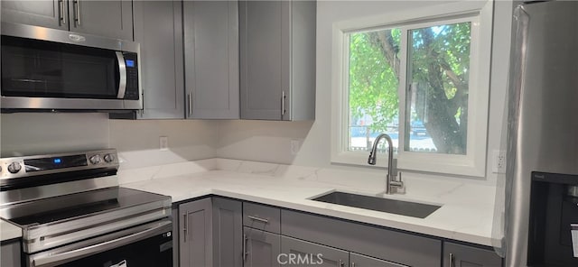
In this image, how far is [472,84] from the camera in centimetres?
210

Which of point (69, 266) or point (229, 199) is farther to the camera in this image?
point (229, 199)

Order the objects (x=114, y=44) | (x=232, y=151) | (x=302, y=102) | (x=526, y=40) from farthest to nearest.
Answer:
(x=232, y=151), (x=302, y=102), (x=114, y=44), (x=526, y=40)

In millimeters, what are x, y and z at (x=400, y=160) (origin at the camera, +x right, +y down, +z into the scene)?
(680, 162, 2369)

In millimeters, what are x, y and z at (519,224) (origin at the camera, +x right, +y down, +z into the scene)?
(816, 321, 1374)

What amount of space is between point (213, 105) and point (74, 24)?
37.1 inches

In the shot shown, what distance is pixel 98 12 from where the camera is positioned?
2.08 m

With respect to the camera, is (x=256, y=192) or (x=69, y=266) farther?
(x=256, y=192)

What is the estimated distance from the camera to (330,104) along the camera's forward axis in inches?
102

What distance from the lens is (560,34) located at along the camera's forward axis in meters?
1.27

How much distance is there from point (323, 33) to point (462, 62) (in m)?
0.90

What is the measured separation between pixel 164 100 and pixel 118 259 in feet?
3.24

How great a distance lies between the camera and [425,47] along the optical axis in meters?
2.29

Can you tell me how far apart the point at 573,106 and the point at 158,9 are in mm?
2169

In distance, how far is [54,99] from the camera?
6.06 ft

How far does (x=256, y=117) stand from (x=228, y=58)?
45 cm

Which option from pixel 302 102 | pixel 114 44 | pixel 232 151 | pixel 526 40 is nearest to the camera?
pixel 526 40

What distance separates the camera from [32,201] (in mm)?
2041

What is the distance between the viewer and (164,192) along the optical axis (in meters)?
2.27

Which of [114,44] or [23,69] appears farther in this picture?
[114,44]

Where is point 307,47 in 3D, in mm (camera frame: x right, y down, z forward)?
(122, -570, 2568)

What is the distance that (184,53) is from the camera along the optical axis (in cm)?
251

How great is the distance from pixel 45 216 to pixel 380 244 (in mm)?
1532
